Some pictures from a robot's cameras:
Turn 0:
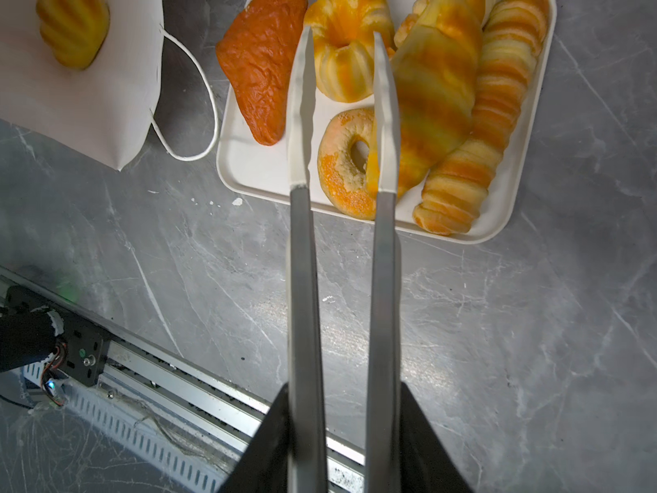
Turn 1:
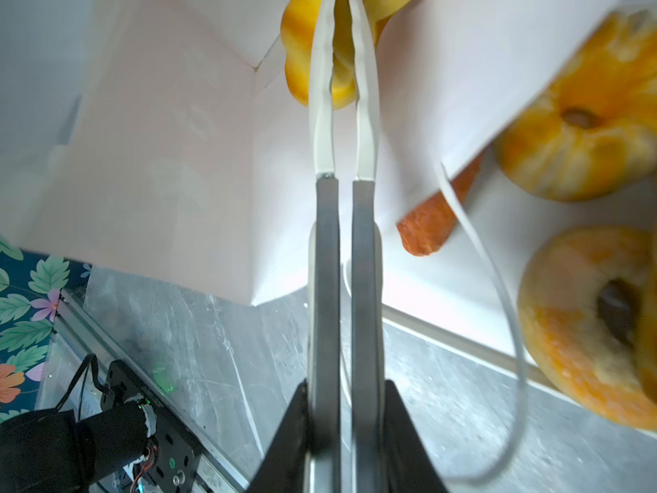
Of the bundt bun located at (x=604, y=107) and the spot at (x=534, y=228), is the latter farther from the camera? yes
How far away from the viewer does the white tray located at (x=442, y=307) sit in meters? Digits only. 0.202
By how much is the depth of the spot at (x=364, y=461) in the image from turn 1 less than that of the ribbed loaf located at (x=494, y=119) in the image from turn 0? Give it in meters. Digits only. 0.140
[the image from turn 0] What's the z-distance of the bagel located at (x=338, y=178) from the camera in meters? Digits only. 0.245
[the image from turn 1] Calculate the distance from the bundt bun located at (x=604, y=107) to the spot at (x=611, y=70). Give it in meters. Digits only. 0.016
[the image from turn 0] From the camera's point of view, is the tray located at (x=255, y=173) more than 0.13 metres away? yes
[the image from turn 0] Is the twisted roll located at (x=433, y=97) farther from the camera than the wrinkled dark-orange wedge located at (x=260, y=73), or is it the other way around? wrinkled dark-orange wedge
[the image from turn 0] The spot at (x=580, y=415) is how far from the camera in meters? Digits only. 0.223
